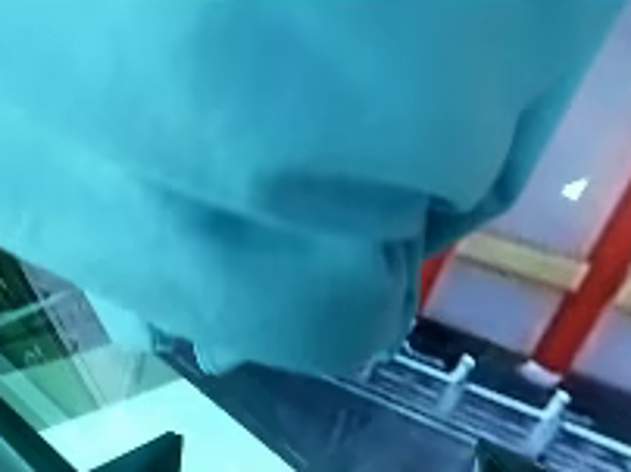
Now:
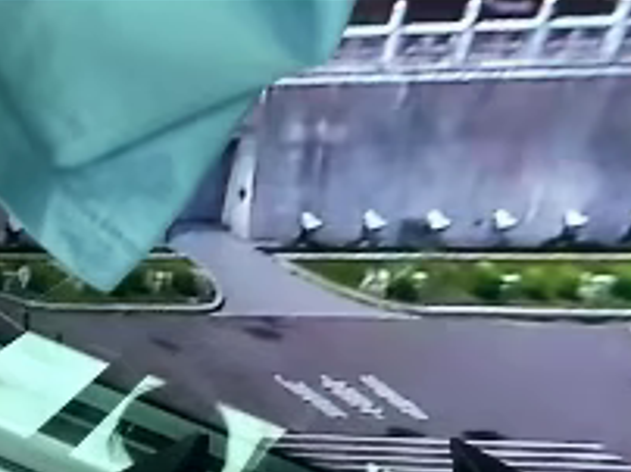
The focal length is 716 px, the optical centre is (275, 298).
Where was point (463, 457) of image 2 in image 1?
on the gripper
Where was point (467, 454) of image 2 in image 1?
on the gripper
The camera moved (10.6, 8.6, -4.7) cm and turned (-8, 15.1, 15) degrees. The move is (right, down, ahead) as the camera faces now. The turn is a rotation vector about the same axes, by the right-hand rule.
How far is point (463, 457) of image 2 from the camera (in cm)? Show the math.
Match in image 1: it moves with the camera, so can't triangulate
Depth by eye ≈ 14.9 cm
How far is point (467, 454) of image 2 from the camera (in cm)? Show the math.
Match in image 1: it moves with the camera, so can't triangulate
Depth by eye ≈ 15.0 cm
